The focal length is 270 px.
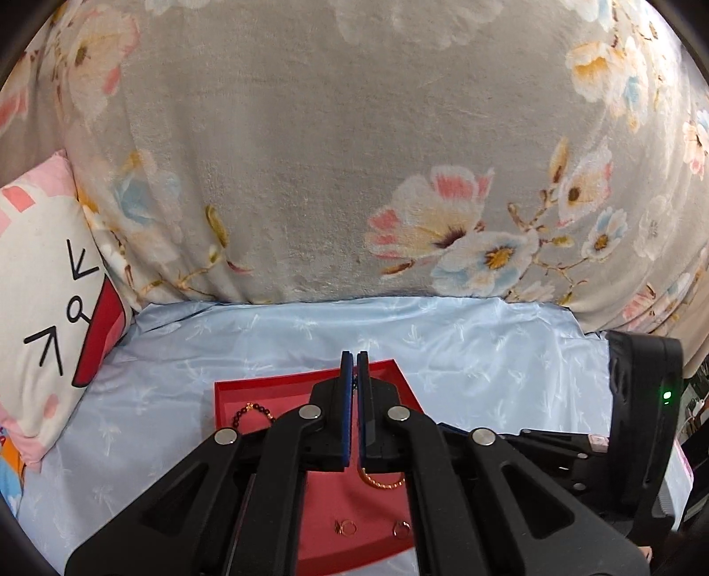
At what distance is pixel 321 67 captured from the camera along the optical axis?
216mm

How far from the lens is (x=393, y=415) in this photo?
7.5cm

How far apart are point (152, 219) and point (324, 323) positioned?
12.58 inches

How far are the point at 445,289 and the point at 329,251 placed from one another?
247 mm

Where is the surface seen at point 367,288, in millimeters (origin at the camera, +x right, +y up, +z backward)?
(23, -1, -480)

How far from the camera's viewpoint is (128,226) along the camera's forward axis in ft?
1.000

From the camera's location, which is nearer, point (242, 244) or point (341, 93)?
point (341, 93)

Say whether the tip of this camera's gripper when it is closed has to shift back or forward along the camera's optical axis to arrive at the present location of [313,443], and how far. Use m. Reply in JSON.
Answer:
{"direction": "back", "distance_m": 0.062}

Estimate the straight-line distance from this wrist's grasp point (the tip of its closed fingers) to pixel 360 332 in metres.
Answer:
0.308

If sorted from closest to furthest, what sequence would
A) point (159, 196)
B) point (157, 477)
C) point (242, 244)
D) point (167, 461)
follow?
point (157, 477)
point (167, 461)
point (159, 196)
point (242, 244)

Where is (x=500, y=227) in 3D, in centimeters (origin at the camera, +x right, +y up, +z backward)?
(24.6, 10.1, -40.4)

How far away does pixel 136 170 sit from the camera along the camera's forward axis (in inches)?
9.79

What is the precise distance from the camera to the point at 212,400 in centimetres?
30.1

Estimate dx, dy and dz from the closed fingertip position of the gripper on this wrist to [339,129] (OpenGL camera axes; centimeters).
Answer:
(-1.7, 21.6, -14.4)

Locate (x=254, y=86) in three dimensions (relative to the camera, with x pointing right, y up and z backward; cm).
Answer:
(-10.8, 21.6, -21.9)

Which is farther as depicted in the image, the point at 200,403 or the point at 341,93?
the point at 200,403

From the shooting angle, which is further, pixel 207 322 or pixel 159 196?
pixel 207 322

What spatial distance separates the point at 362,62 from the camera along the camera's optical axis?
216mm

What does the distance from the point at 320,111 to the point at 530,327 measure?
0.571 metres

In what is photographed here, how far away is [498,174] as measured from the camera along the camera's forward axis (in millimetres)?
330

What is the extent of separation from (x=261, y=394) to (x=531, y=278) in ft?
1.879

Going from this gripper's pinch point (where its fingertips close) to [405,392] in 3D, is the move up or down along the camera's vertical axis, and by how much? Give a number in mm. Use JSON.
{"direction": "down", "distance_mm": 103}

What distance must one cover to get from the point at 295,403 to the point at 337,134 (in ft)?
1.115

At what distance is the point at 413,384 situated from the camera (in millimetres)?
394

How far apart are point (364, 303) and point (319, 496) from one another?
31.7 centimetres

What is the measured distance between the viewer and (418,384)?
1.296 ft

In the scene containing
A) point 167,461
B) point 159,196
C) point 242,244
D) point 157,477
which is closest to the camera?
point 157,477
